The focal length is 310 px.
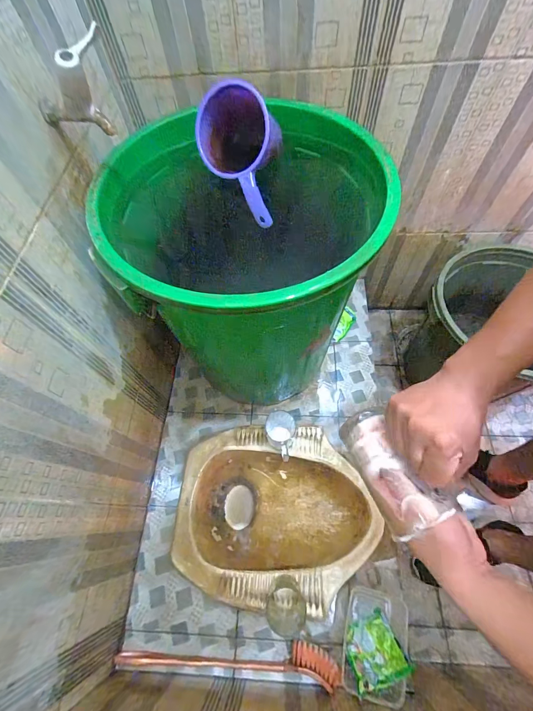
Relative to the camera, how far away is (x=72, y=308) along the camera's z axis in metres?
0.52

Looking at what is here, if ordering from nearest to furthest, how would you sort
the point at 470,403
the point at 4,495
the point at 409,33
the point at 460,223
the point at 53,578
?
the point at 470,403, the point at 4,495, the point at 53,578, the point at 409,33, the point at 460,223

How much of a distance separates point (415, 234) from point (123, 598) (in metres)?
1.20

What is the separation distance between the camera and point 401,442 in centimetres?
32.0

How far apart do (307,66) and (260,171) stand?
22.4 cm

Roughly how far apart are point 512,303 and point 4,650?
74.1cm

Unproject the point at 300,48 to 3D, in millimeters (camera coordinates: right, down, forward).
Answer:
(61, -551, 563)

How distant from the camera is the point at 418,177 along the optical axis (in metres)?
0.78

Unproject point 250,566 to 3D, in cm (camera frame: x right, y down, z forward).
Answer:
(-3.7, 48.6, 72.4)

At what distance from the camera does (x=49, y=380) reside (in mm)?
472

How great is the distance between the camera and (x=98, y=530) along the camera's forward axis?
595 mm

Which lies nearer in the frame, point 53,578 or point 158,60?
point 53,578

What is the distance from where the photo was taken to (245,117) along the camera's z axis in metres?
0.52

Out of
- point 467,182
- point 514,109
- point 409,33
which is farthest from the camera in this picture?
point 467,182

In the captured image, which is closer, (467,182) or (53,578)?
(53,578)

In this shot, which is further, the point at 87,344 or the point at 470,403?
the point at 87,344

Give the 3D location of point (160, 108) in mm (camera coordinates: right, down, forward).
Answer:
(-223, -520, 659)

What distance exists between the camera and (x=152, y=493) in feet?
2.73

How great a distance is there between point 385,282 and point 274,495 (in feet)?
2.66

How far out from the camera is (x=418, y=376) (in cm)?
114.8

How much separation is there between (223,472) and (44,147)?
0.78 m

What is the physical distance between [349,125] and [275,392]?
0.65 metres

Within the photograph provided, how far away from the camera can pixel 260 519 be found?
847 mm
